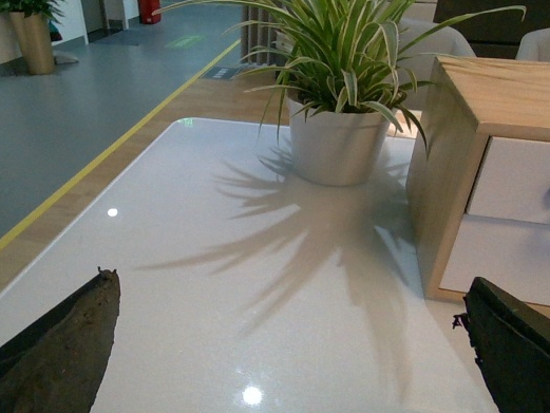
the potted plant at pixel (340, 141) distance from viewpoint (centimeters): 63.2
the surface at (202, 191) distance from viewpoint (centimeters): 66.6
the surface at (379, 342) distance from viewpoint (centimeters): 43.2
the surface at (229, 377) distance from viewpoint (centimeters): 38.8
the surface at (519, 179) distance from viewpoint (centimeters): 38.2
the surface at (204, 232) distance from viewpoint (centimeters): 57.8
3D distance between the surface at (202, 191) and the surface at (530, 161) (centimeters): 44.6
